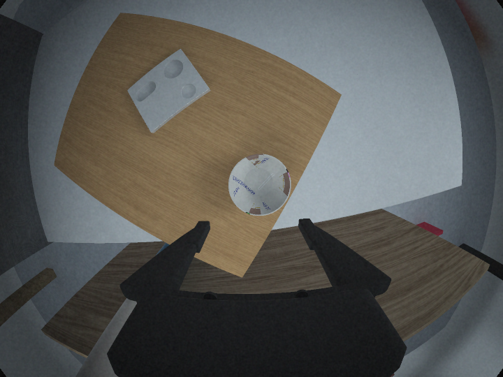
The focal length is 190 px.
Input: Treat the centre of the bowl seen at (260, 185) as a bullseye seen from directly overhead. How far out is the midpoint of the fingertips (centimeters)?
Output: 1.8 cm
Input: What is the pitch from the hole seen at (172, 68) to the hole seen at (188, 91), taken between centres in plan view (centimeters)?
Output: 5.9 cm
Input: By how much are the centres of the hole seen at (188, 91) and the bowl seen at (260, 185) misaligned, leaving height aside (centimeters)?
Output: 20.3 cm
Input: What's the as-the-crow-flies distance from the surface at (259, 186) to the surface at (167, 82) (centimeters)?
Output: 25.2 cm
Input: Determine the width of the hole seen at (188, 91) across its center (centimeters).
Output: 2.8 cm
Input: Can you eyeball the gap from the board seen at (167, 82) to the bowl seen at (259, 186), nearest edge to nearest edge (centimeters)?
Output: 13.7 cm
